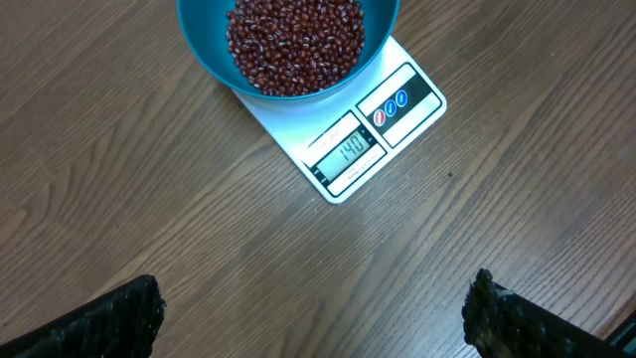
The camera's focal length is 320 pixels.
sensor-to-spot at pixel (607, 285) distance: 12 in
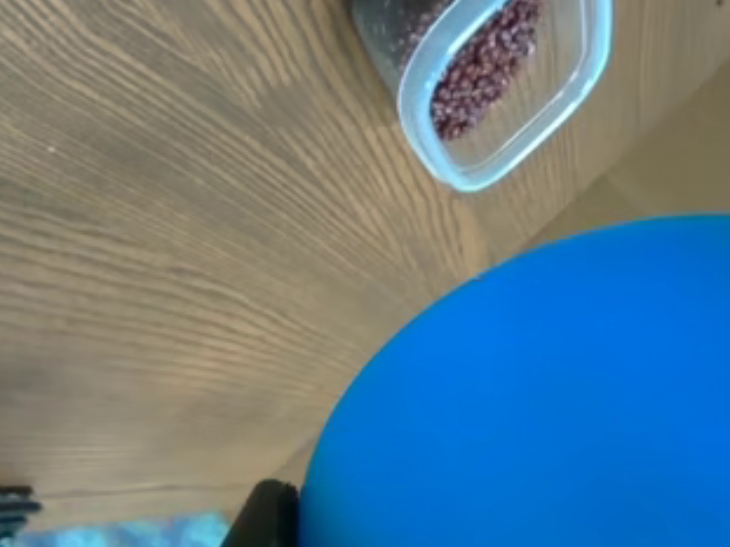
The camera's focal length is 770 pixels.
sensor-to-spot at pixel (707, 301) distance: 3 in
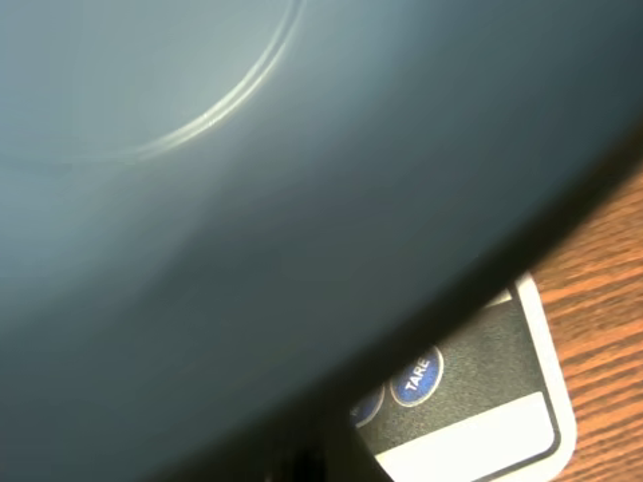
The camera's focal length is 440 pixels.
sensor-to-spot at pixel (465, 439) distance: 4 in
